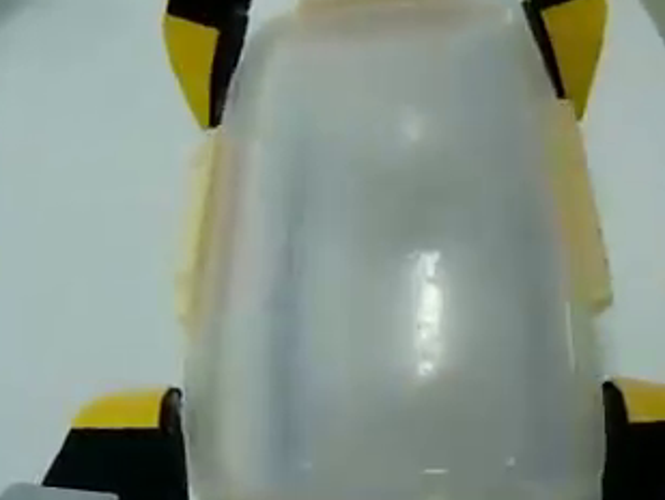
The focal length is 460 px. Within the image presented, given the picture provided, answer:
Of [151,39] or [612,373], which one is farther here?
[151,39]

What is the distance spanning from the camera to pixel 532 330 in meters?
0.142

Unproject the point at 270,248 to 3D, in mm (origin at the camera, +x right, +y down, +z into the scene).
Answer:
(-24, 0, 175)

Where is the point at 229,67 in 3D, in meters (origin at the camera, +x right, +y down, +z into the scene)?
(-0.037, -0.061, 0.147)

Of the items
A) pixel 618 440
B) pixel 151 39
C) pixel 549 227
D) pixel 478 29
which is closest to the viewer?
pixel 618 440

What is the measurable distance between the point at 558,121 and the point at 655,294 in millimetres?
94

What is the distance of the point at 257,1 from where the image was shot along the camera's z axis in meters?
0.275

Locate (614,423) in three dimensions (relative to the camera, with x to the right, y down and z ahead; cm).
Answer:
(5.8, 4.0, 8.0)

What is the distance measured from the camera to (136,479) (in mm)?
73

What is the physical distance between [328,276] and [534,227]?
0.253 ft

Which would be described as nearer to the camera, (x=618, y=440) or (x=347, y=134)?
(x=618, y=440)

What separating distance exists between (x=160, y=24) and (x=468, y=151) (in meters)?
0.256

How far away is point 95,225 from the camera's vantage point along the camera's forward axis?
0.795ft

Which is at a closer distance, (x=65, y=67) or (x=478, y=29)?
(x=478, y=29)

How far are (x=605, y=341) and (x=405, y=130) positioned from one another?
121 millimetres

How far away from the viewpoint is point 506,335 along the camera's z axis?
144mm

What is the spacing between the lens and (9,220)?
0.874ft

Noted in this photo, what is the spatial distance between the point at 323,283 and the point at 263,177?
0.163 ft

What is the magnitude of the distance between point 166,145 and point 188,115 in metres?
0.022

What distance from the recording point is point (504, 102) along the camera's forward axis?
17.0cm

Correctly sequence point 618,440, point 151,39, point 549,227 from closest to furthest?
point 618,440
point 549,227
point 151,39

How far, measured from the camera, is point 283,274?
172 millimetres

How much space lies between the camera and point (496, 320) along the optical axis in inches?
5.80
